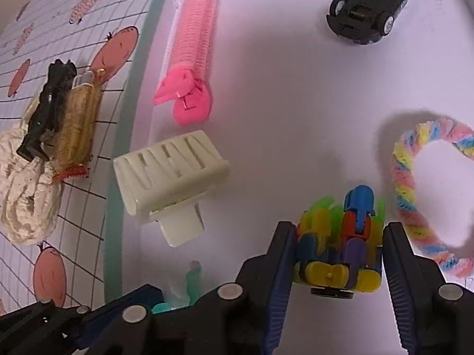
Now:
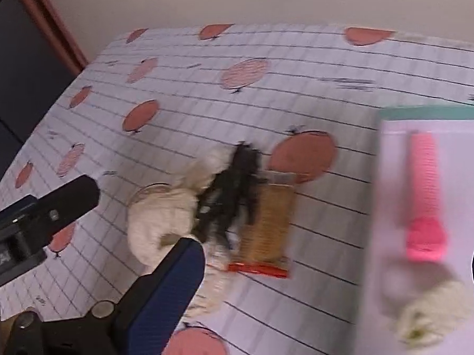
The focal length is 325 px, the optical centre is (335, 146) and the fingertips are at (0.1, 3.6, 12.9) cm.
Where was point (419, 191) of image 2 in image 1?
[179, 47]
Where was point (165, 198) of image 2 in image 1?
[7, 133]
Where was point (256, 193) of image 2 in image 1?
[66, 102]
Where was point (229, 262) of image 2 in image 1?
[52, 174]
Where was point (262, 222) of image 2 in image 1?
[65, 125]
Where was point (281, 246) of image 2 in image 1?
[81, 144]
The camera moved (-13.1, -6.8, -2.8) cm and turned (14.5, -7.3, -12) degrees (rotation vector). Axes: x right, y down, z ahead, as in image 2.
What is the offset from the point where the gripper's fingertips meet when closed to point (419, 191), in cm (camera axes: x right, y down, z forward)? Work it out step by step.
Match in image 1: (179, 47)
Lens distortion: too large to triangulate
Estimated depth ≈ 24.0 cm
Right of the camera ≈ 6.4 cm
Down from the camera ≈ 3.5 cm
From the fingertips = (right, down, depth) − fingertips = (6.4, 3.5, 24.0) − (0.1, 3.6, 12.9) = (6.3, -0.1, 11.1) cm
Between the fingers? no
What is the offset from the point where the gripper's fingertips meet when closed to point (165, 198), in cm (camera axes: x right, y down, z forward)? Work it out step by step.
Match in image 1: (7, 133)
Lens distortion: too large to triangulate
Estimated depth ≈ 25.2 cm
Right of the camera ≈ -14.7 cm
Down from the camera ≈ 4.5 cm
From the fingertips = (right, down, depth) − fingertips = (-14.7, 4.5, 25.2) − (0.1, 3.6, 12.9) = (-14.8, 0.9, 12.3) cm
Between the fingers? no
